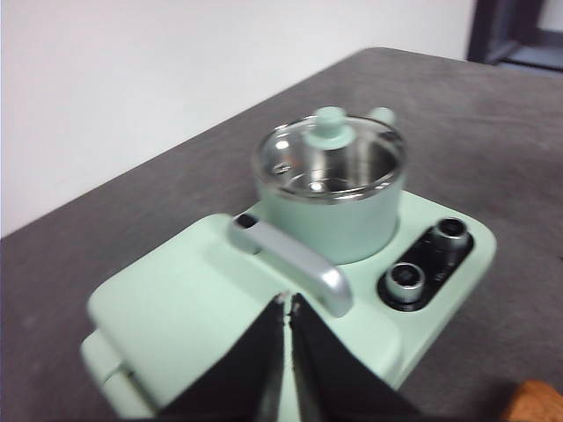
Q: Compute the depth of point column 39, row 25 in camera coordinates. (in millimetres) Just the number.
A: 532
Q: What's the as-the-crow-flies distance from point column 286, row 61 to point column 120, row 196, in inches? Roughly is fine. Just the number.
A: 18
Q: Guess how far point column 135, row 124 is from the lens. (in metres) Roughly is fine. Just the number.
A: 0.68
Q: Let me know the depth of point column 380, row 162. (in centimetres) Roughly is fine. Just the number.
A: 45
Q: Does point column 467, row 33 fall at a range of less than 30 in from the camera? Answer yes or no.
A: No.
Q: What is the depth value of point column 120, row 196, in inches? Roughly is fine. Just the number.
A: 26
